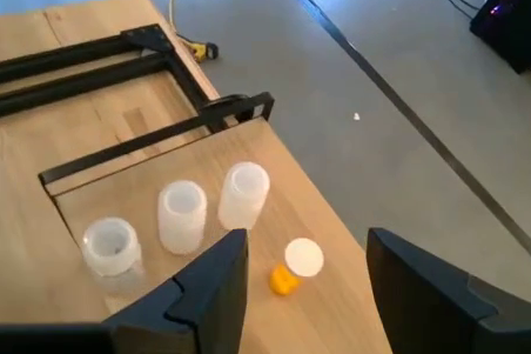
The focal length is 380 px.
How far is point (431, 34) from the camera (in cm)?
231.6
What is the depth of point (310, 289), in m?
0.300
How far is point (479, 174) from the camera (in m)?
1.832
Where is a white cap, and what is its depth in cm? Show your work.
Location: (306, 259)
Edge pixels: (290, 243), (319, 272)
Size in pixels = sqrt((319 - 290)^2 + (272 - 243)^2) = 41 px
True size: about 2.6 cm
Depth = focal length * true size / size in pixels = 380 * 2.6 / 41 = 24.1 cm
